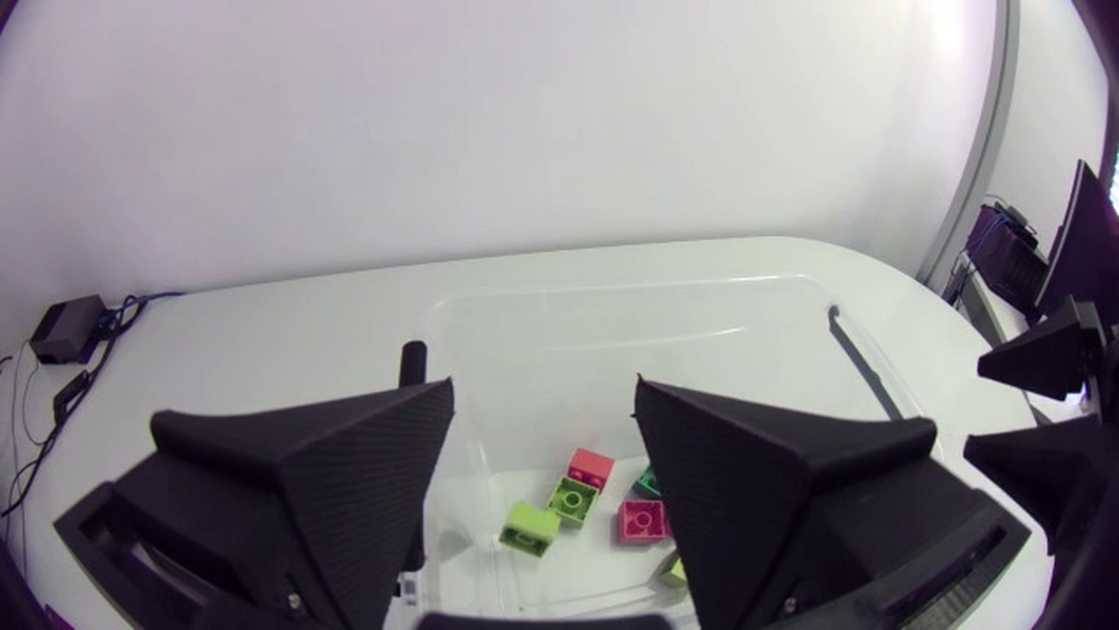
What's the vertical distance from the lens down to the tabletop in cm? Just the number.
31.7
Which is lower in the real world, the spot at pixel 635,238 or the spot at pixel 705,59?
spot at pixel 635,238
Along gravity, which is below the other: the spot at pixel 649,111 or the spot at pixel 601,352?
spot at pixel 601,352
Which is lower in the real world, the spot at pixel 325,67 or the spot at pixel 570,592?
spot at pixel 570,592
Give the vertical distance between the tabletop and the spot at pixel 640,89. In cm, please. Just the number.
23.4
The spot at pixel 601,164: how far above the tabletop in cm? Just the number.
12.7
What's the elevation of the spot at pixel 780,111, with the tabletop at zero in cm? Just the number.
23.4
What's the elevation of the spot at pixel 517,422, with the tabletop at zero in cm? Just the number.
7.5
